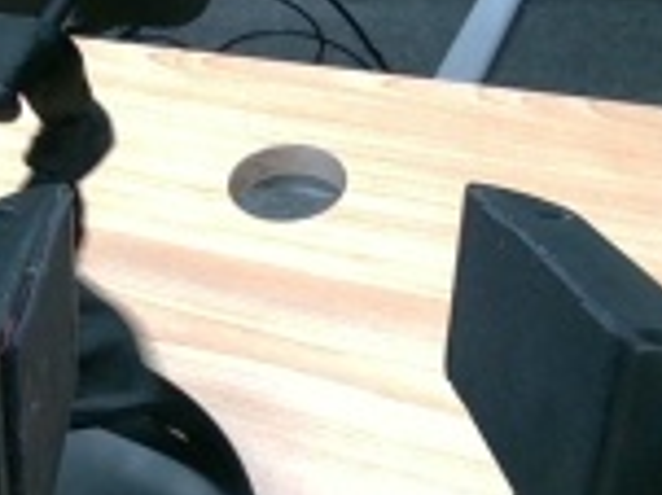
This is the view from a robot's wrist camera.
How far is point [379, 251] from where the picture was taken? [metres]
Approx. 0.374 m
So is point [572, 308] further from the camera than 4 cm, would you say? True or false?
True
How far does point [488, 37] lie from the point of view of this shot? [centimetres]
Approx. 154.9 cm
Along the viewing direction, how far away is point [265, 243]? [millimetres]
Approx. 380 mm
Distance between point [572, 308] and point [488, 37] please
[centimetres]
Approx. 152.1 cm
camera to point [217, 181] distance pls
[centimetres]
Approx. 40.7 cm
